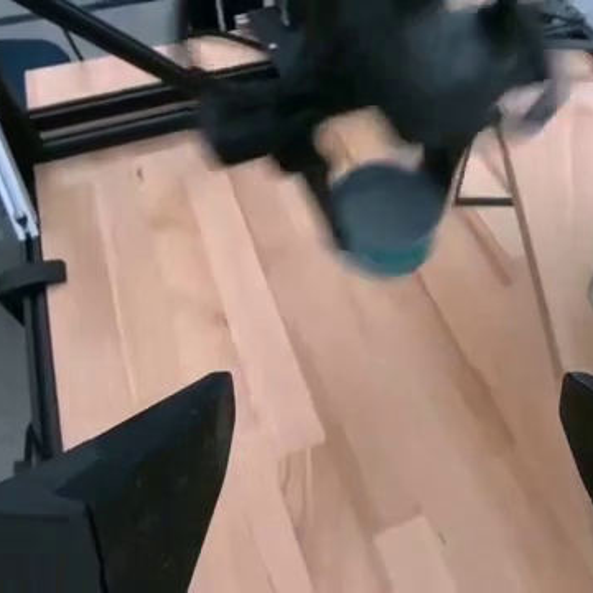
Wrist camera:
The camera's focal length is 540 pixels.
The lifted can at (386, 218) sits 20.8 cm from the gripper's fingertips.
